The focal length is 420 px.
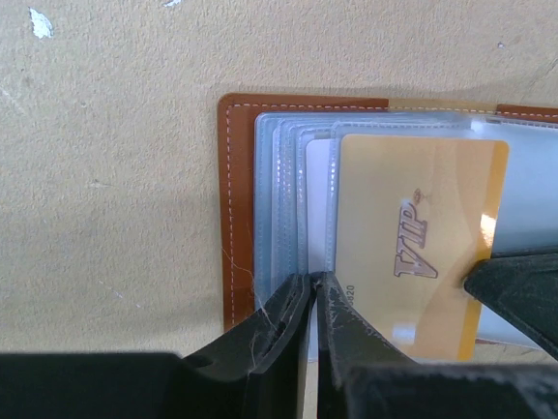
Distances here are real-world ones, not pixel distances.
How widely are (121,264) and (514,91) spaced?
0.531 feet

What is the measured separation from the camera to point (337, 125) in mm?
130

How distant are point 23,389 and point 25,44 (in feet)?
0.390

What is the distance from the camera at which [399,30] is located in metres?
0.141

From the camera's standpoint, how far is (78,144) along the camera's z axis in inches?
5.27

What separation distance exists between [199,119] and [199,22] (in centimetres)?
2.9

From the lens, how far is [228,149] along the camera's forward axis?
0.140 metres

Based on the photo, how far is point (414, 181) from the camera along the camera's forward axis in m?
0.130

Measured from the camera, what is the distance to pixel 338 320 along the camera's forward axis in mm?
94

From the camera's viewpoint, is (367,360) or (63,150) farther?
(63,150)

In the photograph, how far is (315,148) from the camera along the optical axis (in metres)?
0.132

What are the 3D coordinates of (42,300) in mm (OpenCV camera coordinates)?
(-76, 30, 146)

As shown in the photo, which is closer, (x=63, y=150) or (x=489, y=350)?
(x=63, y=150)

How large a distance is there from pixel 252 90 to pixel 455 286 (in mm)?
96

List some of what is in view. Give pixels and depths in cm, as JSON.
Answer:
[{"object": "card holder", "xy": [237, 197], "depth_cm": 14.4}, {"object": "gold card", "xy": [411, 226], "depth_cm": 13.5}]

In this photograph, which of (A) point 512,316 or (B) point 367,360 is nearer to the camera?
(B) point 367,360

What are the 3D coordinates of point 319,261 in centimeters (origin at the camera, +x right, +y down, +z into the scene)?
(1.4, 1.8, 14.2)

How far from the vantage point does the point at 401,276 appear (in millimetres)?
140
